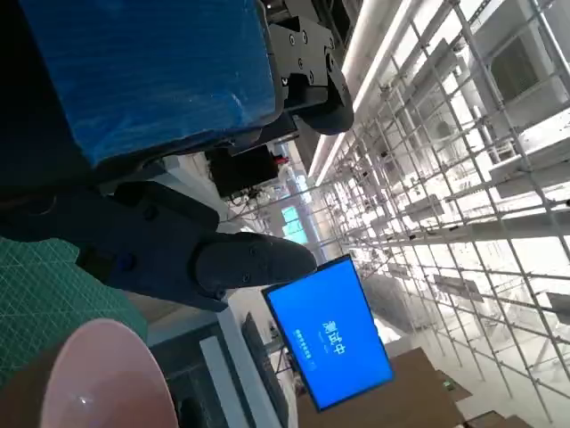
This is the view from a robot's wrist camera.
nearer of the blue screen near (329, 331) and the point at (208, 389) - the point at (208, 389)
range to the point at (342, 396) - 4.5 feet
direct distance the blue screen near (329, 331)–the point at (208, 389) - 1.6 feet
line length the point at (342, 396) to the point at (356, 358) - 0.5 feet
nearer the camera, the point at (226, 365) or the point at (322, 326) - the point at (226, 365)
